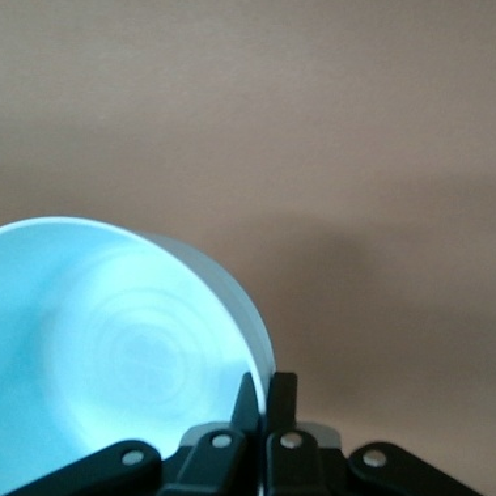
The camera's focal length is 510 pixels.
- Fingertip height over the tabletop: 5.3 inches
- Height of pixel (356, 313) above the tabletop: 0.0 inches
